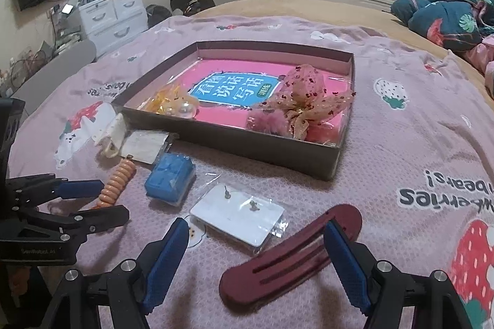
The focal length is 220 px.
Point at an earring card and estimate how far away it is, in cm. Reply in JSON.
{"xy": [237, 217], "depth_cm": 15.2}
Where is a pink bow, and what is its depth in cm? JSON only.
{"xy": [304, 94], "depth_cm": 21.8}
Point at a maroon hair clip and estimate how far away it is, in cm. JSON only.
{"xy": [286, 259], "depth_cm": 13.1}
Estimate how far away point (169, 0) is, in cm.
167.4
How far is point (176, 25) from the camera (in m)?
0.637
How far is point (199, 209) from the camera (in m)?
0.160
